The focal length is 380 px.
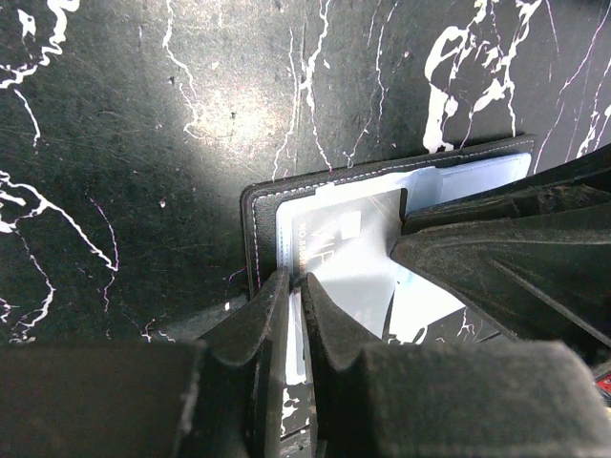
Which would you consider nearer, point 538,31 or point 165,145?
point 165,145

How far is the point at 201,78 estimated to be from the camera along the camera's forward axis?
104 mm

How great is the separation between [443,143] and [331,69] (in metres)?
0.069

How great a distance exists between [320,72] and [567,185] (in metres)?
0.093

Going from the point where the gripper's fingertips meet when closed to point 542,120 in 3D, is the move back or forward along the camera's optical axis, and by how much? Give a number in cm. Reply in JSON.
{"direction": "forward", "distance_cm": 4.1}

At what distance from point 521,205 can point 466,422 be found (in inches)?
5.09

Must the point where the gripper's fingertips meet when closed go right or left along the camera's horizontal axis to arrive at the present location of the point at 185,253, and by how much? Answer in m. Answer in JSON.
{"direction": "left", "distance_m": 0.037}

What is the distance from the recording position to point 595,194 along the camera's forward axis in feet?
0.398

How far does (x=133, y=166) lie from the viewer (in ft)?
0.351

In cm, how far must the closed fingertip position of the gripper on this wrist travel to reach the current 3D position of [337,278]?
2.3

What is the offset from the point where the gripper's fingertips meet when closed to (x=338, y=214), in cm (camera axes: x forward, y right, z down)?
(0.0, 1.8, -2.6)

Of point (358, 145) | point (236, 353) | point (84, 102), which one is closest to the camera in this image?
point (236, 353)

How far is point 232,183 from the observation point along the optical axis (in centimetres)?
12.5

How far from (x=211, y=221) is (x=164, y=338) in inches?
2.01

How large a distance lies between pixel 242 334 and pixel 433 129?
0.121 m

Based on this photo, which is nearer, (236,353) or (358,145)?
(236,353)

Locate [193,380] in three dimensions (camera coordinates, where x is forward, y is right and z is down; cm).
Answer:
(3.7, -1.0, 1.5)

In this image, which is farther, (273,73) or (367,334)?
(273,73)

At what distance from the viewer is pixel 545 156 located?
8.20 inches

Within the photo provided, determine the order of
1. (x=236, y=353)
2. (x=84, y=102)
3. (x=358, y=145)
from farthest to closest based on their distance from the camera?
(x=358, y=145) > (x=84, y=102) > (x=236, y=353)

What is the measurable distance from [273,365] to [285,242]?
6.3cm

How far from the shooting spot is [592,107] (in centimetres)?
20.7

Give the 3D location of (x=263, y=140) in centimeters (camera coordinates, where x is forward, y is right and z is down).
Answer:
(12.2, -1.2, -3.0)

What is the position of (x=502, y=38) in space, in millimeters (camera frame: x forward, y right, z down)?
(150, 83, -78)

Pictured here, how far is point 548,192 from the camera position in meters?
0.130

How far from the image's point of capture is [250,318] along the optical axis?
93 mm

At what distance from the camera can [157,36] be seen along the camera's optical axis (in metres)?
0.094
